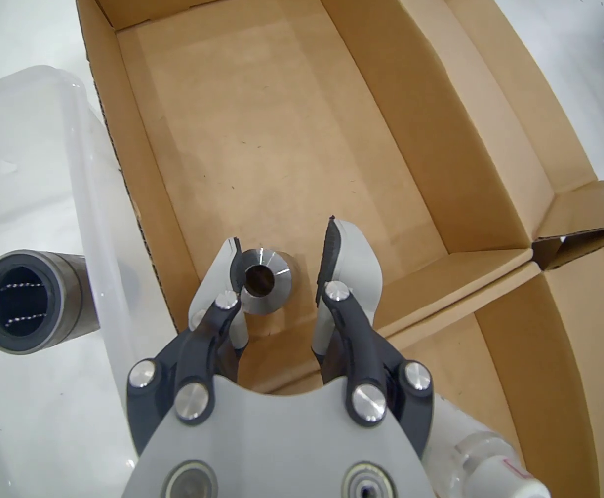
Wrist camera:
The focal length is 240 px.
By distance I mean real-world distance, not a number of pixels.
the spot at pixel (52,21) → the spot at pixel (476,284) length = 42.4 cm
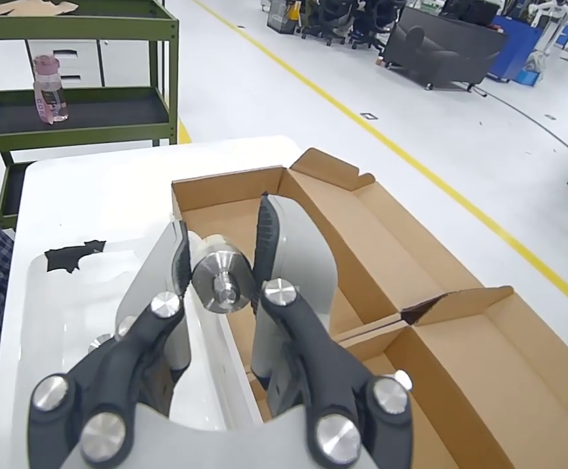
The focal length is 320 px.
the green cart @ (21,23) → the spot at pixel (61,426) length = 99.6 cm
